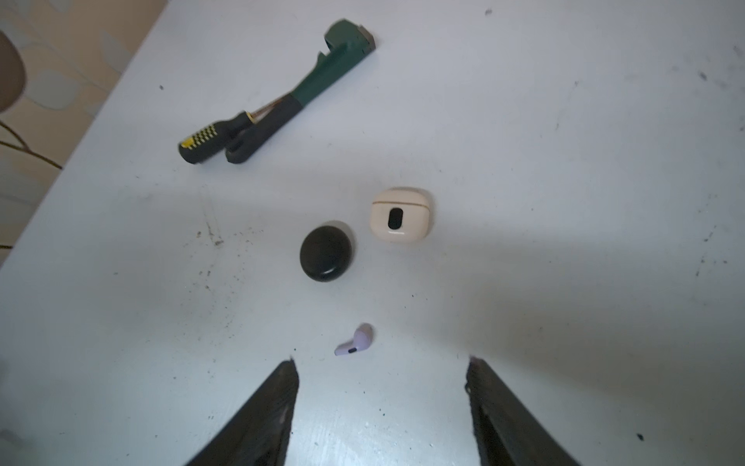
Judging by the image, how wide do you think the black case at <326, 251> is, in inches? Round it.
~2 in.

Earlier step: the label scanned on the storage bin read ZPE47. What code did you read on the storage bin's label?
The storage bin's label read ZPE47.

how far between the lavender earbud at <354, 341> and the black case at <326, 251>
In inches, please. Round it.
~3 in.

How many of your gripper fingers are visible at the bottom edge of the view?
Two fingers

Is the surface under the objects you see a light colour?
Yes, the surface is a pale white or light grey.

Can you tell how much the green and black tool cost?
No, I can't tell its price from the photo.

